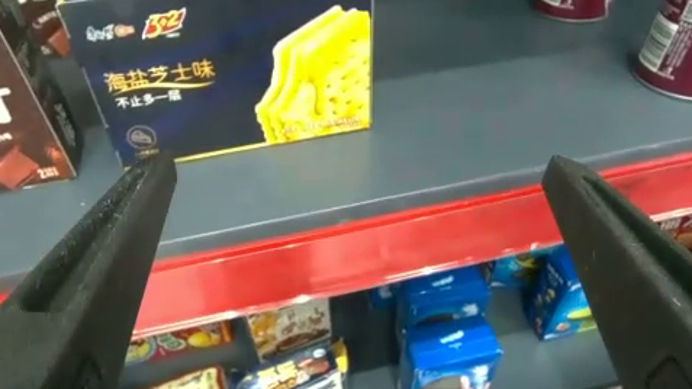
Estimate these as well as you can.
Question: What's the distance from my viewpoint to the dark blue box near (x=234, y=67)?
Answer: 10.2 inches

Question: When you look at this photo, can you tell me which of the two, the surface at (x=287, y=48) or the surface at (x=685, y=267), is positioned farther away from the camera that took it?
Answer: the surface at (x=287, y=48)

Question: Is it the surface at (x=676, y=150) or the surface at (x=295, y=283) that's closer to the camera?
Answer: the surface at (x=295, y=283)

